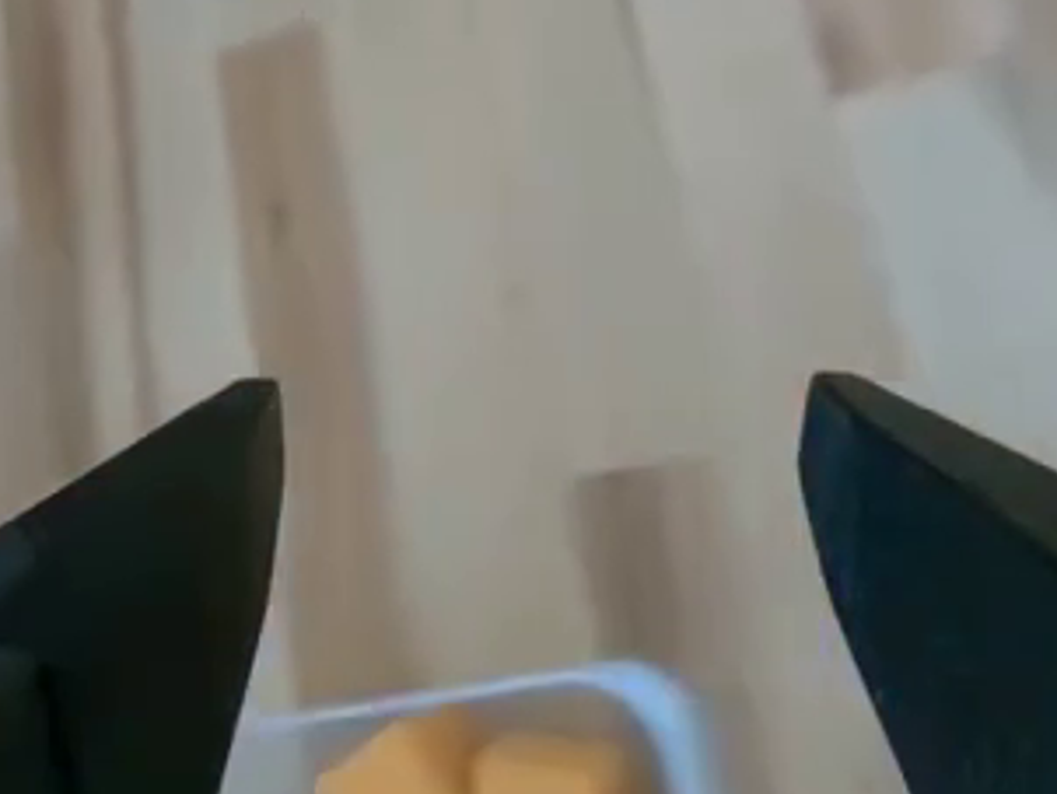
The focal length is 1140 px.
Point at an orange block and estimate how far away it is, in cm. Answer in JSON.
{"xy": [393, 792], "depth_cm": 26.0}
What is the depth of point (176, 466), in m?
0.08
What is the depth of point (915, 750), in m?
0.09
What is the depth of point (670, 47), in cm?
30.7
